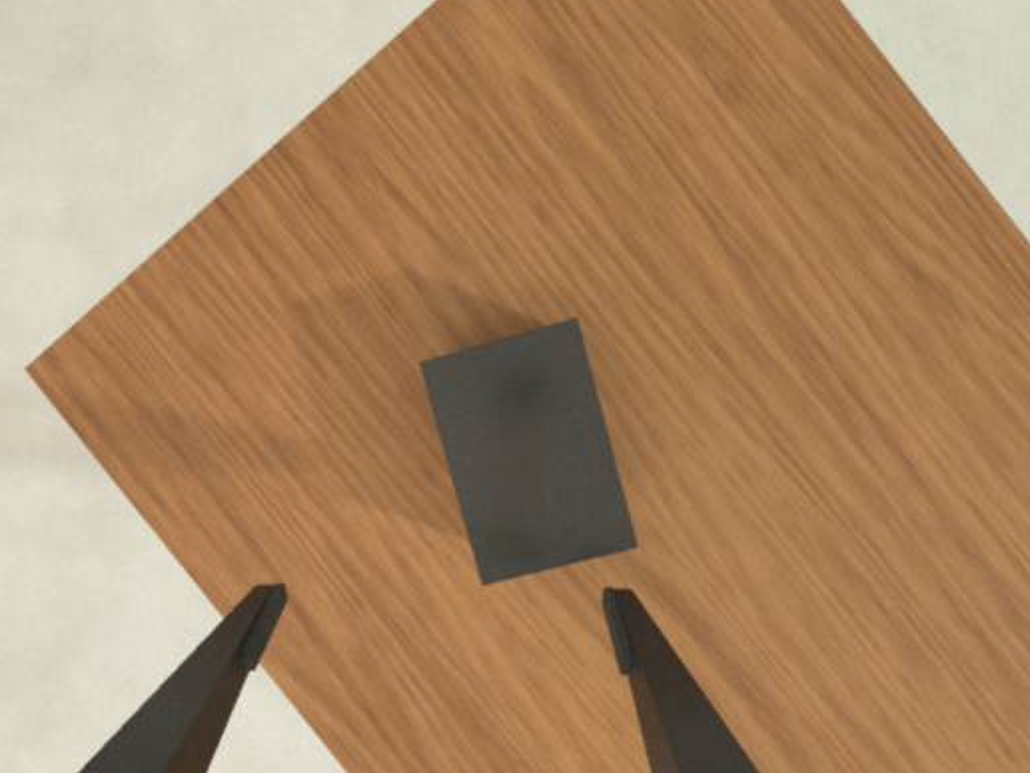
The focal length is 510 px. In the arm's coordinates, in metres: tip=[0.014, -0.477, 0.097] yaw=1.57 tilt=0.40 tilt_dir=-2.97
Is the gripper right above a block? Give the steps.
Block: at (529, 452)
Spot straight below the gripper: (466, 533)
Gap right in the image ≈ 0.023 m
Gap up in the image ≈ 0.037 m
Image right, in the arm's axes = (cos(yaw), sin(yaw)) = (cos(1.57), sin(1.57)) = (0.001, 1.000)
Image up, in the arm's axes = (-sin(yaw), cos(yaw)) = (-1.000, 0.001)
Move = gap right · image right + gap up · image up = 0.023 · (0.001, 1.000) + 0.037 · (-1.000, 0.001) = (-0.037, 0.023) m
New position = tip + move = (0.014, -0.477) + (-0.037, 0.023) = (-0.023, -0.454) m
Distance to move = √((-0.037)² + 0.023²) = 0.044 m
Lined up (within 0.02 m)? 0.044 ≥ 0.02, so no
